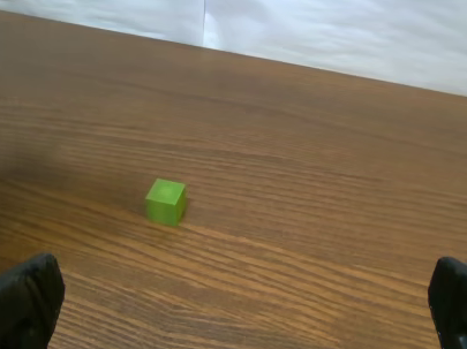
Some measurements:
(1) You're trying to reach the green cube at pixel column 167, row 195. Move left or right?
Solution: Left
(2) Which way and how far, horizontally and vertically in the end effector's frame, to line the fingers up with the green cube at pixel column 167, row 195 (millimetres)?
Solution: Left by 68 mm; down by 104 mm
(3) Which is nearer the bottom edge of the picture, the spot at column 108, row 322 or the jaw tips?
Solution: The spot at column 108, row 322
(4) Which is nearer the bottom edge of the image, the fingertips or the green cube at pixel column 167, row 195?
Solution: The fingertips
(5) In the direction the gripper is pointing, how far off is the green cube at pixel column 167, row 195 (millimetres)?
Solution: 194 mm
